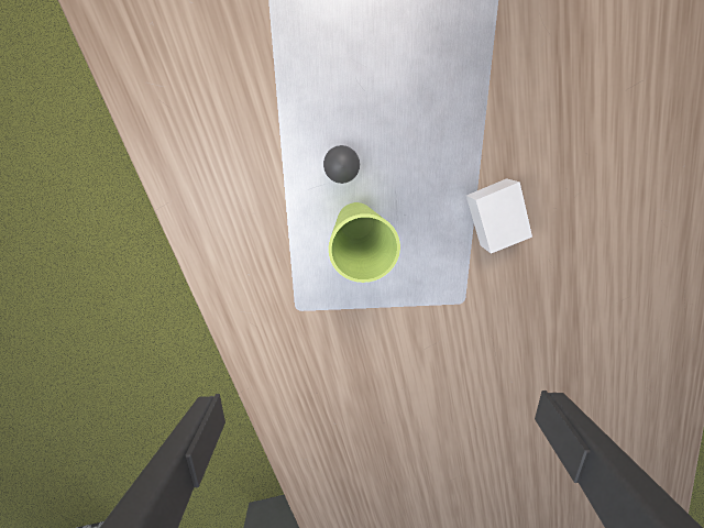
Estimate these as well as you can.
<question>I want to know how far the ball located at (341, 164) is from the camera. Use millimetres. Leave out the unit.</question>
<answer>355</answer>
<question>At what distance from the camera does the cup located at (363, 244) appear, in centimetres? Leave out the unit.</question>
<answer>40.2</answer>
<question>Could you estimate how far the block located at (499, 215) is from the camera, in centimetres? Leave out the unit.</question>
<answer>39.4</answer>
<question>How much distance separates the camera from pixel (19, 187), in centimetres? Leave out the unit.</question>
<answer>118.4</answer>
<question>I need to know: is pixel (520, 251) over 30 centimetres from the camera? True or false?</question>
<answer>True.</answer>
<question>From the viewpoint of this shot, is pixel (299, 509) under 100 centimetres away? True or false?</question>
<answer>True.</answer>
